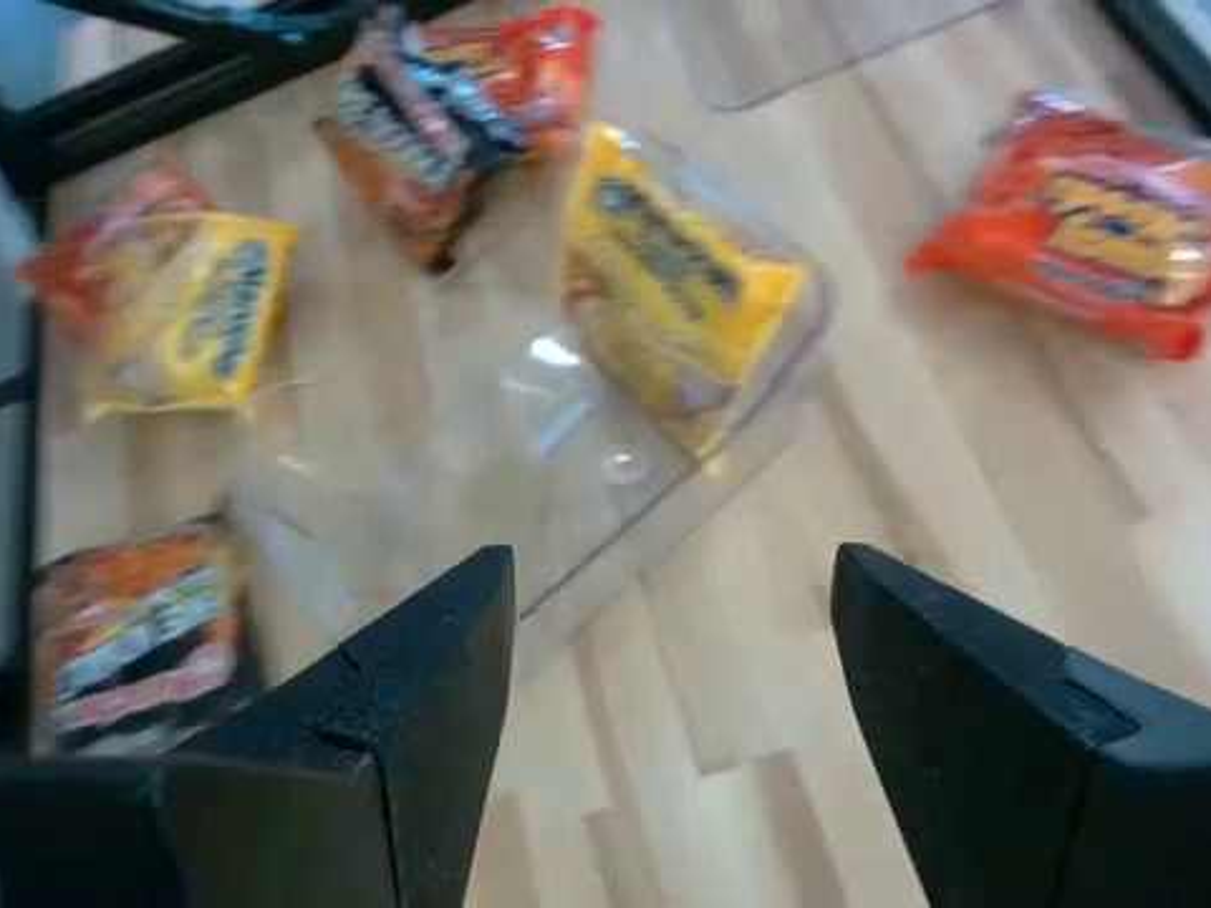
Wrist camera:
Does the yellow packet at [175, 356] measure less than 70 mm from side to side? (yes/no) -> No.
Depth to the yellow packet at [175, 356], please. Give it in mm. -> Maybe 488 mm.
